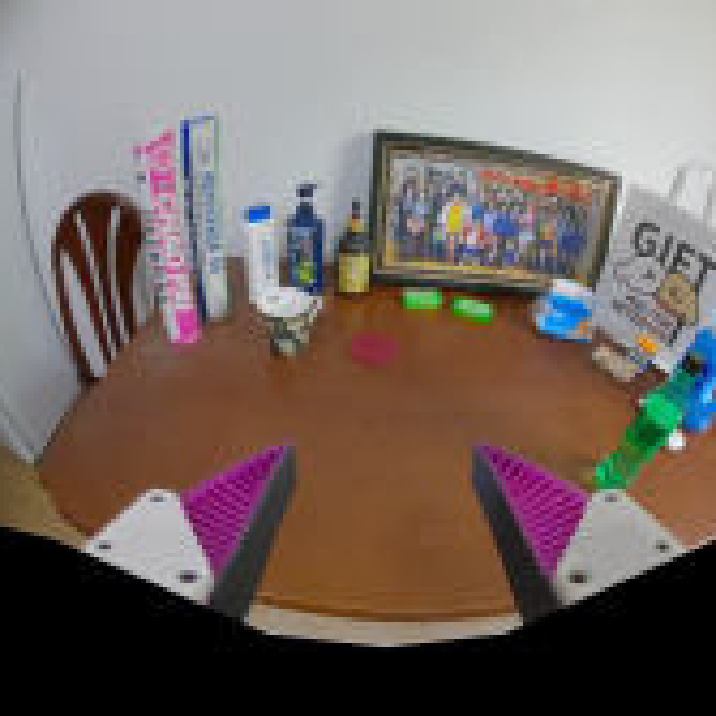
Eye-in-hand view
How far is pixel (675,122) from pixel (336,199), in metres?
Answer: They're about 0.996 metres apart.
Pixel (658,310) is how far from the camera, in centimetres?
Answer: Roughly 61.9 centimetres from the viewpoint.
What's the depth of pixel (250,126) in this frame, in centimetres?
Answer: 74.0 centimetres or so.
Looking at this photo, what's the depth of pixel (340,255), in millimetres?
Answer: 769 millimetres.
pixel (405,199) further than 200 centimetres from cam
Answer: no
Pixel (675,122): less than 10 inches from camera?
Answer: no
